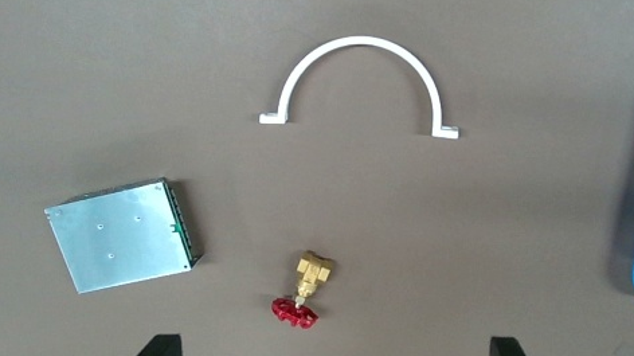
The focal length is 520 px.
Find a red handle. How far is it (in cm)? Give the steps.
Location: (300, 316)
Endpoints: (273, 304), (312, 323)
Size in pixels = √((312 - 273)² + (323 - 304)²) = 43 px
Real size ≈ 4.6 cm
Distance = focal length × real size / size in pixels = 520 × 4.6 / 43 = 55.6 cm
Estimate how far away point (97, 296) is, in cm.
59.2
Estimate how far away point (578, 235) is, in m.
0.56
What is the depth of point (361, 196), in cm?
55.8
